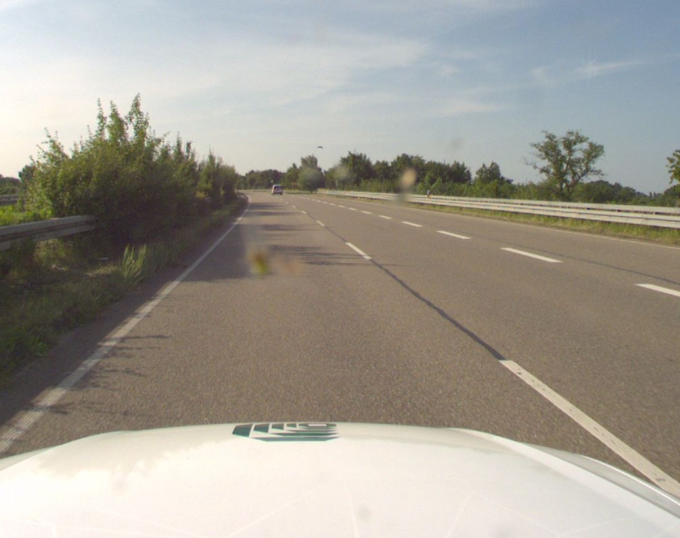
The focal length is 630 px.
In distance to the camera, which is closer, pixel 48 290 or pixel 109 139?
pixel 48 290

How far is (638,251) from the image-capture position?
1587 centimetres

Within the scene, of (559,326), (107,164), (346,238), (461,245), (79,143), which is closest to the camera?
(559,326)

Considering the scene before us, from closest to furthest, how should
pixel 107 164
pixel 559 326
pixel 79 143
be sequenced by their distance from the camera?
pixel 559 326 → pixel 107 164 → pixel 79 143

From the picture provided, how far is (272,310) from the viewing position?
8.16 metres

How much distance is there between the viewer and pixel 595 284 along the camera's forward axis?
10843mm

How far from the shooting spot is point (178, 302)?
342 inches

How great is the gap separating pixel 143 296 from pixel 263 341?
3.33m

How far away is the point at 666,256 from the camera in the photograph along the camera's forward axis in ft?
48.0

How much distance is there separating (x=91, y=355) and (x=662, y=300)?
24.3 ft

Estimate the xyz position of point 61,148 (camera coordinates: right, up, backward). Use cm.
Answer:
(-544, 228, -1167)

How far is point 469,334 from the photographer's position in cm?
700

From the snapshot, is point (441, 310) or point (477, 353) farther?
point (441, 310)

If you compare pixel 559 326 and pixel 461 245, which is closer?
pixel 559 326

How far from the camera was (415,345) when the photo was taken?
21.0ft

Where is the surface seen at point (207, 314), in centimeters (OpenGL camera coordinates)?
(-167, -54, -785)

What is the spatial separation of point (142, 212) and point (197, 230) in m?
6.09

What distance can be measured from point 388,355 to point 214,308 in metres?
2.98

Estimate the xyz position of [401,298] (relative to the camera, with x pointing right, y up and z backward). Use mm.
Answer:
(811, -368, -9083)

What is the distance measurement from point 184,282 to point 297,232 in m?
11.6

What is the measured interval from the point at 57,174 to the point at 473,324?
27.6 ft

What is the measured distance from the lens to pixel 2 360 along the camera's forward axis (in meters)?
5.12

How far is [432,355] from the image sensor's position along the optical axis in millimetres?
6124
